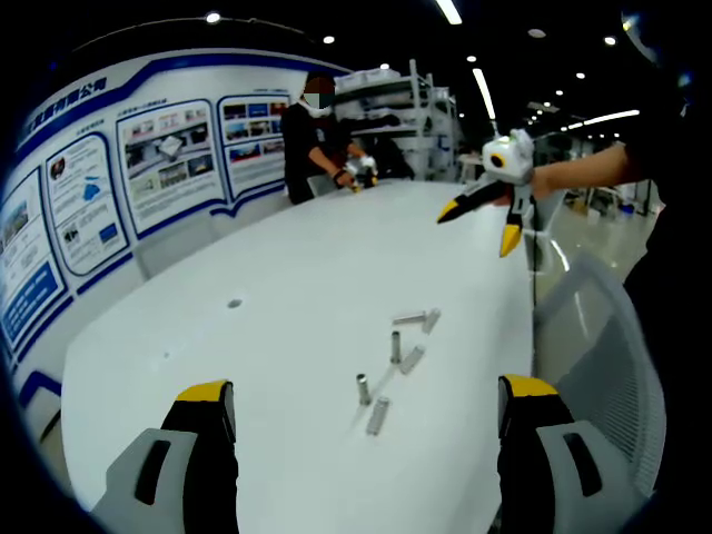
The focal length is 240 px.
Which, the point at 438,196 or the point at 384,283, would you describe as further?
the point at 438,196

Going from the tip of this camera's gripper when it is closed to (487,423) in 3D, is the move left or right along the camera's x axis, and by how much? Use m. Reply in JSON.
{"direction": "right", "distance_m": 0.155}

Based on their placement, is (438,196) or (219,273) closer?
(219,273)

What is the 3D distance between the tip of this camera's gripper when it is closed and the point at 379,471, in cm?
18.1

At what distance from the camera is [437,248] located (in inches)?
25.41

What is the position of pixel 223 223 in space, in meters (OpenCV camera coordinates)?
(-1.362, -0.487, 1.994)

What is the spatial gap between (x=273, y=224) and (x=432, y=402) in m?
1.01

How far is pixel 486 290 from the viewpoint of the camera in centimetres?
45.3

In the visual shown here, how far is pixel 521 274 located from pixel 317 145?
1383 mm

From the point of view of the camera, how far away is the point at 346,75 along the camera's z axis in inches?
108.56

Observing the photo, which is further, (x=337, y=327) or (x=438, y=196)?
(x=438, y=196)

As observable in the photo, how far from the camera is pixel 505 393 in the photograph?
8.0 centimetres

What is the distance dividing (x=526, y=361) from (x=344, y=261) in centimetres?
48.9

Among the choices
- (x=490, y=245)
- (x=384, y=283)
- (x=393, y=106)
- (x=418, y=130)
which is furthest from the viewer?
(x=393, y=106)

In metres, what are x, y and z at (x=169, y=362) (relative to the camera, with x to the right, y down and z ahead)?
(-0.390, 0.181, 0.334)

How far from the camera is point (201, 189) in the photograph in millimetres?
1699

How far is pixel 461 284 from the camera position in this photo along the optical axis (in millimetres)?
486

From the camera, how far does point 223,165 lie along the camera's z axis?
1.81 m

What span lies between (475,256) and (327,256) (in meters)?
0.41

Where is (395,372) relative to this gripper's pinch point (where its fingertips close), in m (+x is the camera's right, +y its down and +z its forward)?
(0.045, 0.085, 0.202)

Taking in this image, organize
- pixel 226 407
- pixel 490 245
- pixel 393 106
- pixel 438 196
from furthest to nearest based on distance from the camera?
1. pixel 393 106
2. pixel 438 196
3. pixel 490 245
4. pixel 226 407

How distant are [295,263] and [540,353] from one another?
631 mm

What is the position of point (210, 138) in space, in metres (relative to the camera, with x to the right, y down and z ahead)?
(-1.403, -1.247, 1.596)

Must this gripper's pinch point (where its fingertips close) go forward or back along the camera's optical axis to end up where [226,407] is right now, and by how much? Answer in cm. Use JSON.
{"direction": "back", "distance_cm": 4.1}

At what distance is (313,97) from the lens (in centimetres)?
122.6

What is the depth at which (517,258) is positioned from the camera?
554 mm

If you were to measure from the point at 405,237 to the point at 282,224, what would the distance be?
1.953ft
